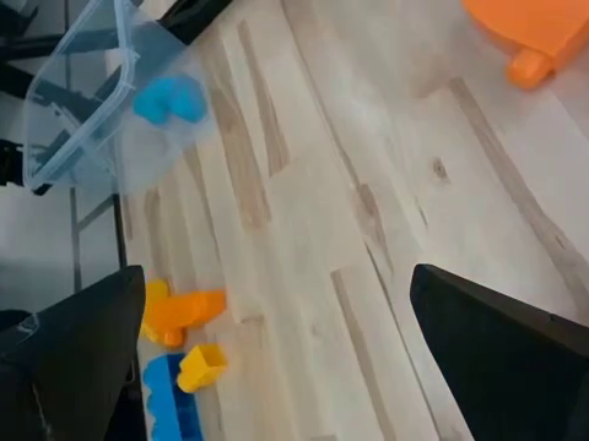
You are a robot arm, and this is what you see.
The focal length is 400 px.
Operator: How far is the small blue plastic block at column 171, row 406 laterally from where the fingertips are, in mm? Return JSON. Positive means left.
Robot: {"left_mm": 100}
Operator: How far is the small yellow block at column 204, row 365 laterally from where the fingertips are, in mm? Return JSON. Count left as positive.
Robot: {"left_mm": 60}
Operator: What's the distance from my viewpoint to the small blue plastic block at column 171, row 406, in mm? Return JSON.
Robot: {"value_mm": 448}
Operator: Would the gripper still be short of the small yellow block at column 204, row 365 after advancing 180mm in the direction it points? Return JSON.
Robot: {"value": true}
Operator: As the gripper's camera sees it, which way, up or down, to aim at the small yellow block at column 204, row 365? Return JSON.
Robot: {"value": "down"}
